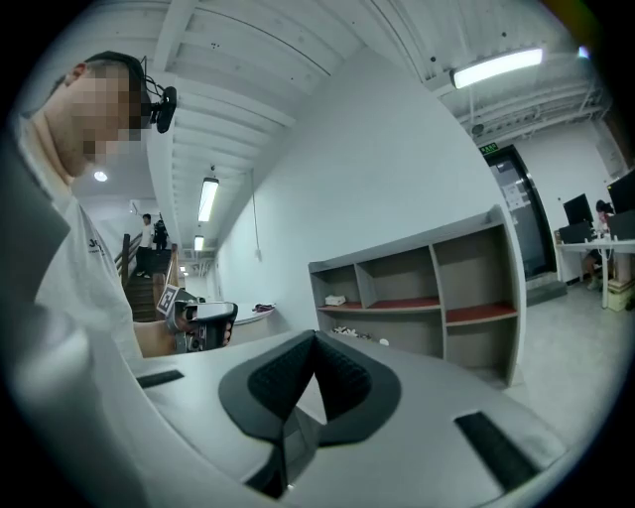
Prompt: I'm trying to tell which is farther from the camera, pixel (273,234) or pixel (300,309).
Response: pixel (273,234)

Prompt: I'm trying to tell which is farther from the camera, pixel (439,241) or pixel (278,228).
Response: pixel (278,228)

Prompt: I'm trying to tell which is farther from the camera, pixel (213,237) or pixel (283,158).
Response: pixel (213,237)

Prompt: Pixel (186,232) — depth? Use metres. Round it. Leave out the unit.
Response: 3.1

